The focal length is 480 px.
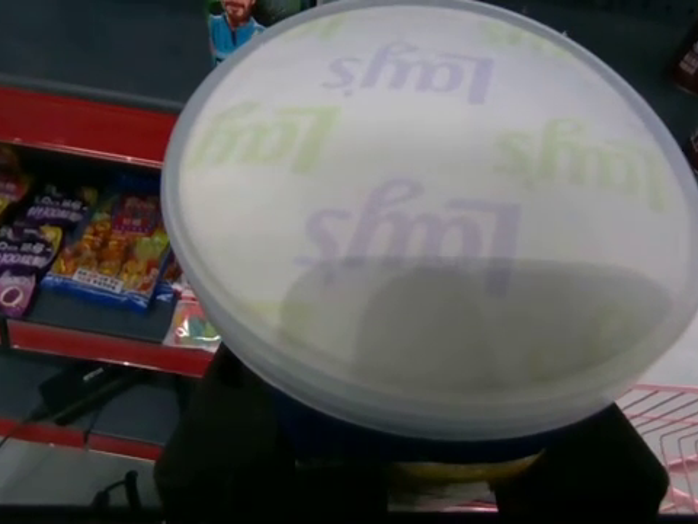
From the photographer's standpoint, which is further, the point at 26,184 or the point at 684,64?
the point at 26,184

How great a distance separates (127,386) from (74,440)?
0.462ft

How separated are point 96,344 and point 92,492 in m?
0.473

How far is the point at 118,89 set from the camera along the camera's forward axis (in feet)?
1.203

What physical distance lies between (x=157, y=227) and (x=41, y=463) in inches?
23.85

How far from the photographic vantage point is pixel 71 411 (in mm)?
957

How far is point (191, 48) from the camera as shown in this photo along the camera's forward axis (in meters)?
0.414

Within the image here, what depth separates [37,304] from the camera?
0.688m

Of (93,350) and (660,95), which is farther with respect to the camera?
(93,350)

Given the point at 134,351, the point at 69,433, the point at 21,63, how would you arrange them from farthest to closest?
the point at 69,433 → the point at 134,351 → the point at 21,63

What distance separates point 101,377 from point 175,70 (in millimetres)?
803

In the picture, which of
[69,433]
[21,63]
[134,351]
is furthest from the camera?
[69,433]

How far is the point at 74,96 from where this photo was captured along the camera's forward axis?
0.356 metres

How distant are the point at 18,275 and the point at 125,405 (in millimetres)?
413

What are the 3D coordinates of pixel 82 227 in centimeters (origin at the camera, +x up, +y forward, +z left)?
(5.2, 73.6, 41.1)

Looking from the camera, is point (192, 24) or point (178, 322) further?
point (178, 322)

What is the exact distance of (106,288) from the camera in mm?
686

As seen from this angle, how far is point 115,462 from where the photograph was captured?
0.982 meters

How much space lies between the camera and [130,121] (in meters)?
0.353

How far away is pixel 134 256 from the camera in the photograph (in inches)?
28.25

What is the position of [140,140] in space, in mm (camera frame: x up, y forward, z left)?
(91, 359, 156)

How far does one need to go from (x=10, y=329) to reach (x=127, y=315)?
163 mm

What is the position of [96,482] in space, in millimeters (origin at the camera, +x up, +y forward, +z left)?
(-446, 965, 510)
